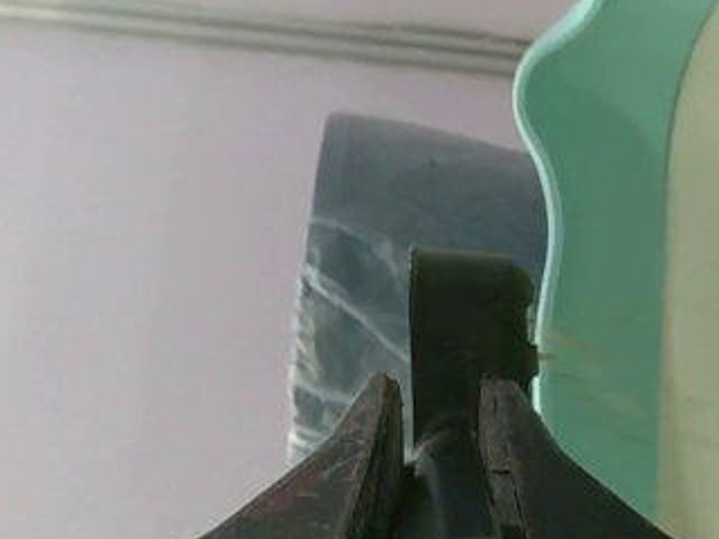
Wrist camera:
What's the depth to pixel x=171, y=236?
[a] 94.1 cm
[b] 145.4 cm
[a] 94.1 cm
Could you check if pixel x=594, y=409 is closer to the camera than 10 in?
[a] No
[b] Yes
[a] No
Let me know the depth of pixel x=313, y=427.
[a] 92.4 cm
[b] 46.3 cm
[b] 46.3 cm
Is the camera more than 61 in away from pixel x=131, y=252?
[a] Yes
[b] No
[b] No
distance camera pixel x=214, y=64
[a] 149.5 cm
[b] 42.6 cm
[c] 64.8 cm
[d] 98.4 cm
[d] 98.4 cm
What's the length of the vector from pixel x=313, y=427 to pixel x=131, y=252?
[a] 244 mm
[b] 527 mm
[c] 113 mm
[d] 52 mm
[b] 527 mm
